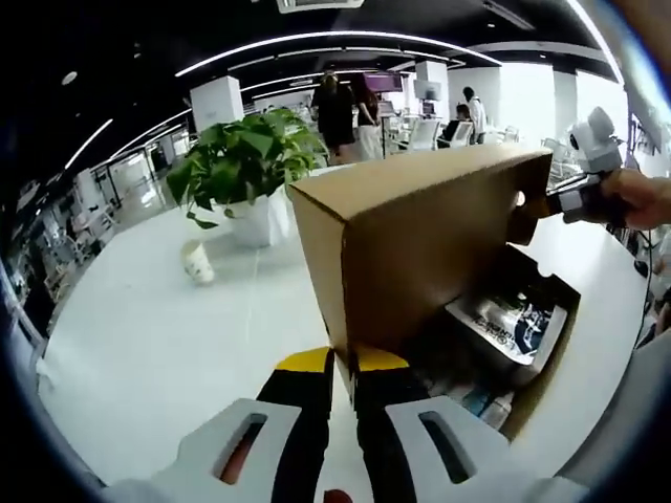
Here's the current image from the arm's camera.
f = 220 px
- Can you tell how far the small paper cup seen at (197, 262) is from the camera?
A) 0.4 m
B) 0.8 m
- A
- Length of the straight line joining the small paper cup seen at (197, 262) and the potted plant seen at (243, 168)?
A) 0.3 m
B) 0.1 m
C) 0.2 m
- C
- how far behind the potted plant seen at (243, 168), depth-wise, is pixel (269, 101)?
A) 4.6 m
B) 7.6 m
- A
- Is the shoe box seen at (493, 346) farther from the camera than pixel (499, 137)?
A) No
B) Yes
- A
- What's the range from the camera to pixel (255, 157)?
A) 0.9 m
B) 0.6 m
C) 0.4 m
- C
